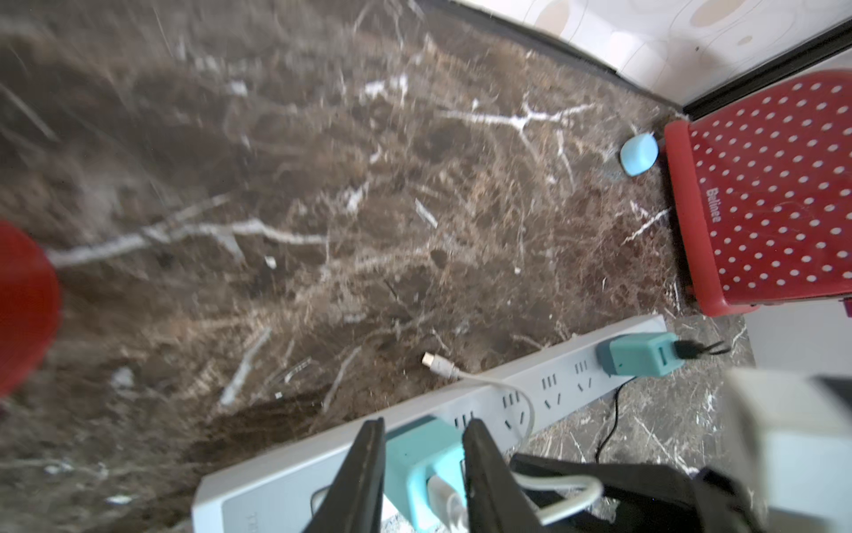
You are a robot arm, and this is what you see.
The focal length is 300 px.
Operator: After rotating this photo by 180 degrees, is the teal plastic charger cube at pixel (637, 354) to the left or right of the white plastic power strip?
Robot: left
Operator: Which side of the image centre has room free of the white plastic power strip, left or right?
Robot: right
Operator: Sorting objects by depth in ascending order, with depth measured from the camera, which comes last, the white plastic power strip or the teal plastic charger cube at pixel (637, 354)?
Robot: the teal plastic charger cube
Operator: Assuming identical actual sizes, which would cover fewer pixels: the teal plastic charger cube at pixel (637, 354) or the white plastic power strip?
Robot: the teal plastic charger cube
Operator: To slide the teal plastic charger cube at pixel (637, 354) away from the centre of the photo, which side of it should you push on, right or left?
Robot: left
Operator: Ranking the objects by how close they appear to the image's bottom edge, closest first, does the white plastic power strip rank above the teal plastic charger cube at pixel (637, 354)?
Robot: yes
